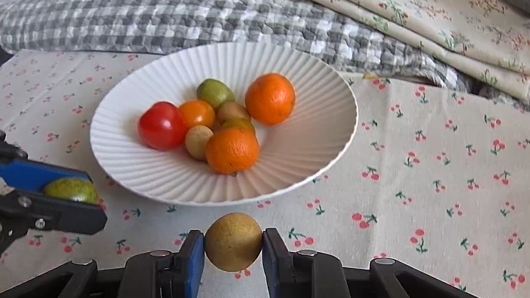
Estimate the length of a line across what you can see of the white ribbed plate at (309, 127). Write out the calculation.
Actual size ≈ 20.8 cm
Opposite edges: (90, 139), (357, 110)
Size in the image = √((357 − 90)² + (139 − 110)²) = 269 px
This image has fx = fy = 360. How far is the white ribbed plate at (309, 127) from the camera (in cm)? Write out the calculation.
Distance = focal length × actual size / size in the image = 360 × 20.8 / 269 = 27.8 cm
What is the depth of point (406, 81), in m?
0.32
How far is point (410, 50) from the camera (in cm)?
34.3
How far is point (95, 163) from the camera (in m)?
0.30
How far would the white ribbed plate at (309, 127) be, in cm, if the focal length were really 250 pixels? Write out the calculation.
Distance = focal length × actual size / size in the image = 250 × 20.8 / 269 = 19.3 cm
